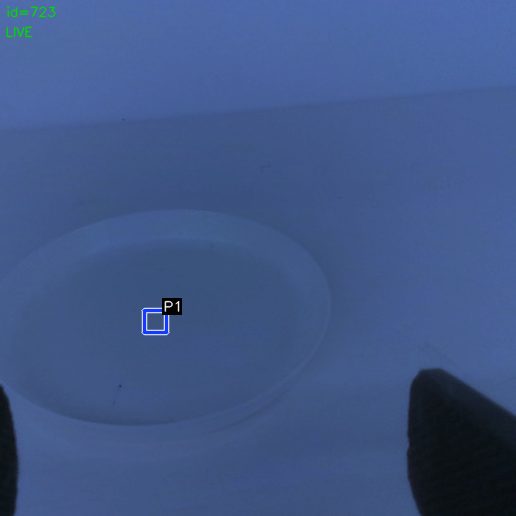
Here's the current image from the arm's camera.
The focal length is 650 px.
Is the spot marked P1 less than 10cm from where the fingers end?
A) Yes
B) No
B
